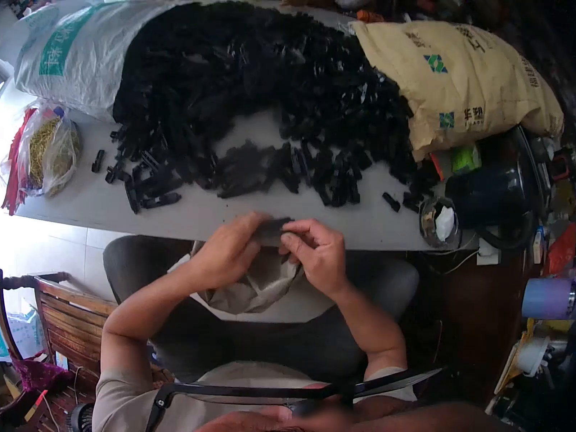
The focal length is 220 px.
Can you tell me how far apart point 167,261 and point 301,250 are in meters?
0.312

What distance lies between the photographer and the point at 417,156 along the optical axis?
0.432 metres

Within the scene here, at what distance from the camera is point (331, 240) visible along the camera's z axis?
0.309 m

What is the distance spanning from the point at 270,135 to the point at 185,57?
0.761ft

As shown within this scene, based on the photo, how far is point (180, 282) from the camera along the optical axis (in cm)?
27.3

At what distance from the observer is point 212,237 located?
0.301 metres

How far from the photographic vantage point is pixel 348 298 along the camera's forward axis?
1.124 feet

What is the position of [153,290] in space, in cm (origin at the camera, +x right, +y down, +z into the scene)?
(-19.7, 11.2, 27.2)

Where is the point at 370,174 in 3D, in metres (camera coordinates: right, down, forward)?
(0.174, -0.086, 0.436)

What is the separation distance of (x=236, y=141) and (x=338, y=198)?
0.214 m

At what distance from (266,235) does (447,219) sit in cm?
40.4

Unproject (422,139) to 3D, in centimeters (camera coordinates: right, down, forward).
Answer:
(30.5, -16.9, 40.8)

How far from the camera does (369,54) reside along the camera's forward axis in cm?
40.4

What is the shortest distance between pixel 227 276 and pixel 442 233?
451 mm

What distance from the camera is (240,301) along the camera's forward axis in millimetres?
496

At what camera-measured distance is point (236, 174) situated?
1.225 ft

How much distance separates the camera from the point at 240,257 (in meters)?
0.288

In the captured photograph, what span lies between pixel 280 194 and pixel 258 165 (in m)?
0.065
